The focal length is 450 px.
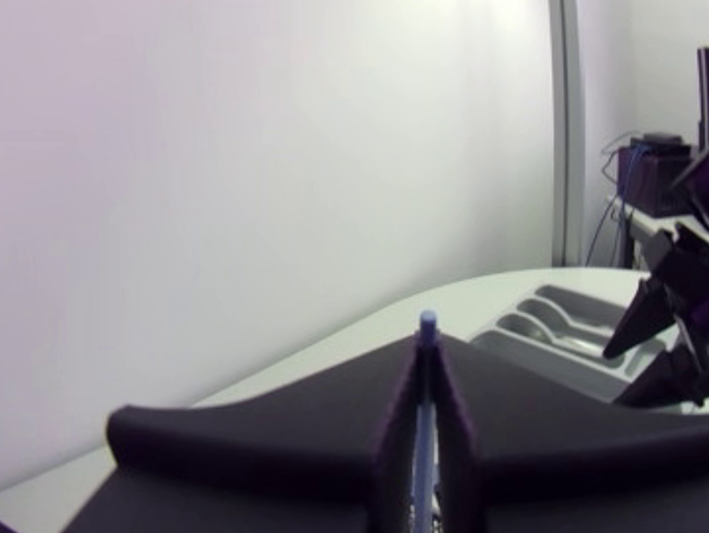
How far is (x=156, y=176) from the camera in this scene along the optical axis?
608 millimetres

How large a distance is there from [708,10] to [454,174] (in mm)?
1655

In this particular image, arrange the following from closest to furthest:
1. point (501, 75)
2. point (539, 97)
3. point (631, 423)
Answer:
1. point (631, 423)
2. point (501, 75)
3. point (539, 97)

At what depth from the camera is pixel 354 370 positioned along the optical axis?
76mm

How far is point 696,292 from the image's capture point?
0.252m

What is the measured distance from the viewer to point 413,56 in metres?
0.846

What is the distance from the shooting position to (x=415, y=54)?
0.848 metres

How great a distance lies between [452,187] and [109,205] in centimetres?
74.0

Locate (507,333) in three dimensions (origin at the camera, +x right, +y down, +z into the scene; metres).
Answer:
(0.240, 0.109, 0.671)

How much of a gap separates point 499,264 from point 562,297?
43.2cm

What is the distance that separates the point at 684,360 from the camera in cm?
24.8

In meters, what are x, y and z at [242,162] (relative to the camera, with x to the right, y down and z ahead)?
(-0.184, -0.163, 0.689)

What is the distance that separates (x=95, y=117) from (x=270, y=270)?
0.389 m

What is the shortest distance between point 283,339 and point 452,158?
0.552m

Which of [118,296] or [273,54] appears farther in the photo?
[273,54]

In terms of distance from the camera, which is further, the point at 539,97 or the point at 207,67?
the point at 539,97

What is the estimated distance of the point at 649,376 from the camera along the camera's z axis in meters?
0.274

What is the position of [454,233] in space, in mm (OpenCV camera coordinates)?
(240, -80, 1050)

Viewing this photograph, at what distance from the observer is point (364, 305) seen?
923 millimetres

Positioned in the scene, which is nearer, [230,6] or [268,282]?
[230,6]

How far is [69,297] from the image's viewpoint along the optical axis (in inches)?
21.91

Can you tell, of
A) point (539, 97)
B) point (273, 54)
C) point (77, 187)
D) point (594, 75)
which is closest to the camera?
point (77, 187)

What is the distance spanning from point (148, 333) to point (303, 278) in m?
0.300
